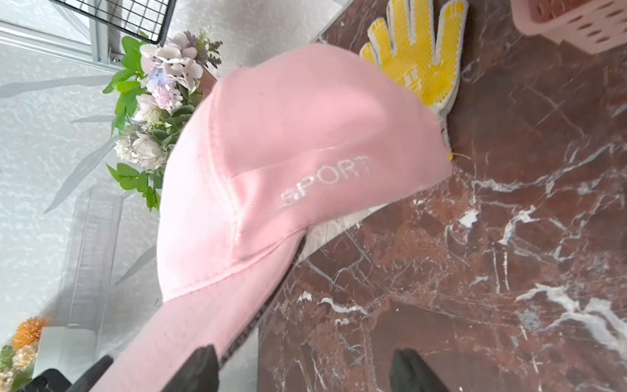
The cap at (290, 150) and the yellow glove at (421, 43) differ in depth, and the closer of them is the cap.
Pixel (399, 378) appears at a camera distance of 9.0 centimetres.
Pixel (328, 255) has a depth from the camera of 53.4 centimetres.
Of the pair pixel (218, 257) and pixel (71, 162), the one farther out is pixel (71, 162).
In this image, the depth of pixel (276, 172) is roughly 13.2 centimetres.
